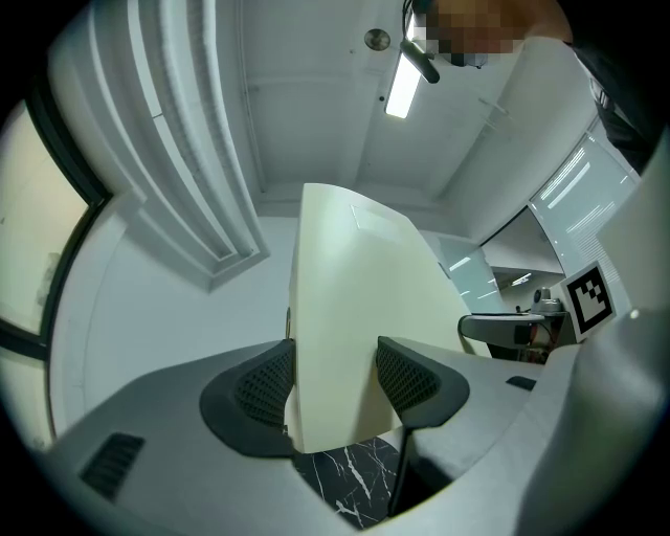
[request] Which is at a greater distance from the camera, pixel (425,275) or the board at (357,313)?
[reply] pixel (425,275)
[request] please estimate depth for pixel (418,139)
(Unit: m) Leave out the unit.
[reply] 1.73
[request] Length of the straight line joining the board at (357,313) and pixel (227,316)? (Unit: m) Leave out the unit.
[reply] 1.51
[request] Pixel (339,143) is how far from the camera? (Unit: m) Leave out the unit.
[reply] 1.80
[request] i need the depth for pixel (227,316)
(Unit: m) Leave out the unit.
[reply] 1.19
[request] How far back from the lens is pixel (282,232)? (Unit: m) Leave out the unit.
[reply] 1.68
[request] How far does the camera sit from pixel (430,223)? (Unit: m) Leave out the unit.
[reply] 2.24
